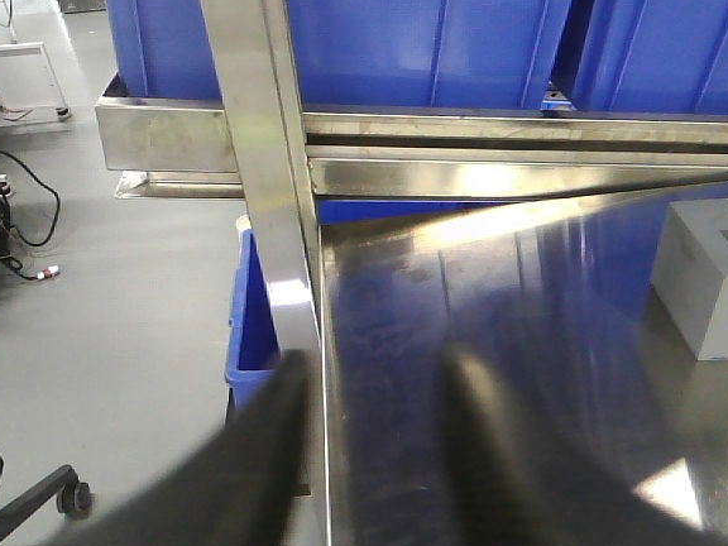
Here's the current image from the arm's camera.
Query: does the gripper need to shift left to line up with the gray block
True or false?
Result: false
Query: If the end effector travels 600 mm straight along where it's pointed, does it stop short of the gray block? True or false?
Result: false
